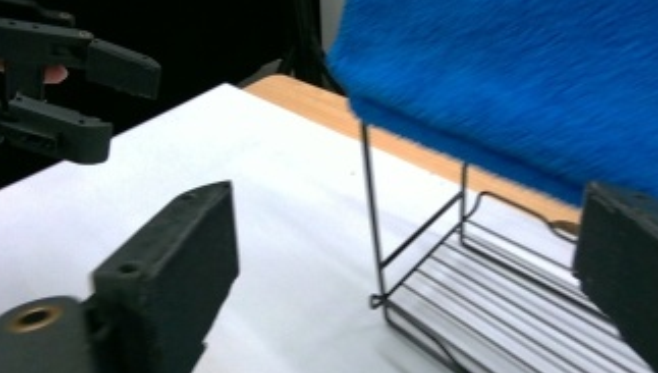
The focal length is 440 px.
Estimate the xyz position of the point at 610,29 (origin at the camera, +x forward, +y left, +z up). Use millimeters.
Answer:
(111, -75, 42)

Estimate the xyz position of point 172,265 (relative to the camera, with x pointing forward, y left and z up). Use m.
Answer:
(0.072, 0.024, -0.012)

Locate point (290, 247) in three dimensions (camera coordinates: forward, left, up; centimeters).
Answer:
(42.7, 3.6, -5.8)

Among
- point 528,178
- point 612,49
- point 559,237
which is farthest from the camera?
point 559,237

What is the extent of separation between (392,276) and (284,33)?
60.34 inches

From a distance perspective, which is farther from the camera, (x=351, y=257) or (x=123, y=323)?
(x=351, y=257)

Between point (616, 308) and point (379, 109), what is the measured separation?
4.48 inches

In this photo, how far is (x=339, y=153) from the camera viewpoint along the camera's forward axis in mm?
533

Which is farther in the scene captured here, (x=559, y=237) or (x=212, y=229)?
(x=559, y=237)

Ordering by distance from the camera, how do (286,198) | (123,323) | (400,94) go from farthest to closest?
(286,198)
(400,94)
(123,323)

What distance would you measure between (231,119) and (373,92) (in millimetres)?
495

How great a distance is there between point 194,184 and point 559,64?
1.524ft

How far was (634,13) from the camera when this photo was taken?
0.349 ft

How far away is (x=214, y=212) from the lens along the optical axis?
0.089 m

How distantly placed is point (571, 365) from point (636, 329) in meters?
0.268

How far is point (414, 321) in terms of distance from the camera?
338 millimetres

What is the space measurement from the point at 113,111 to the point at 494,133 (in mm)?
1572

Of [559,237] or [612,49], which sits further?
[559,237]

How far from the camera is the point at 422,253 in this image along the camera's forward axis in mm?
395

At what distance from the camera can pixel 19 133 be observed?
0.680 feet

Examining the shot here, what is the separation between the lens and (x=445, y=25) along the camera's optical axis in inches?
5.70

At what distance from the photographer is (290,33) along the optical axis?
1.703 m

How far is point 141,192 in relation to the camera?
53.2cm
